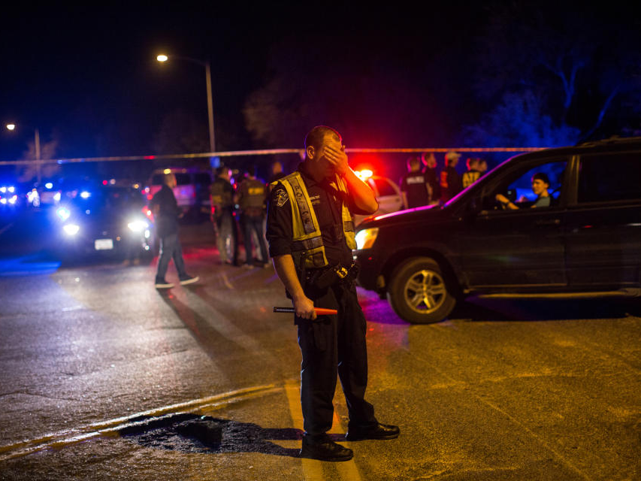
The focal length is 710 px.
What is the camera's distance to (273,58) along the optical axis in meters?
35.8

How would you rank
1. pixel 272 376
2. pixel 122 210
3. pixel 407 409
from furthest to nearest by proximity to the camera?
1. pixel 122 210
2. pixel 272 376
3. pixel 407 409

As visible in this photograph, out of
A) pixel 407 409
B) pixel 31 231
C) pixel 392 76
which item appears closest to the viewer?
pixel 407 409

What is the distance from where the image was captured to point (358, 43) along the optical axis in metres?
34.1

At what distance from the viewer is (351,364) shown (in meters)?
4.31

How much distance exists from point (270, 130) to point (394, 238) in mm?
29812

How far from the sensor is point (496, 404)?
197 inches

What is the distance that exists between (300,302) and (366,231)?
4.03m

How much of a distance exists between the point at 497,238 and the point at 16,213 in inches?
1391

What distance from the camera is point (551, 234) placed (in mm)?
7240

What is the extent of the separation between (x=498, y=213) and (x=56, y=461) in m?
4.93

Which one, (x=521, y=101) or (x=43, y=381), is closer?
(x=43, y=381)

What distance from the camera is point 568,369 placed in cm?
575

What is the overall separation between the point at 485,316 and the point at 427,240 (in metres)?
1.17

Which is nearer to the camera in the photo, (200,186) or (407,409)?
(407,409)

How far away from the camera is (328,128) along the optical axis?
13.3ft

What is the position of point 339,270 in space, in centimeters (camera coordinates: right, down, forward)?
(11, 17, 417)

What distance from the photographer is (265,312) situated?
8744 millimetres

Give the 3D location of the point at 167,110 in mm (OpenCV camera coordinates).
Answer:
(-10808, -9139, 49842)

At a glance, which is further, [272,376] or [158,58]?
[158,58]

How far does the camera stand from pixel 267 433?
466 centimetres

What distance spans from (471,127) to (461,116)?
2861 millimetres

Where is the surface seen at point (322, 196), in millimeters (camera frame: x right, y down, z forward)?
(9, -260, 4196)
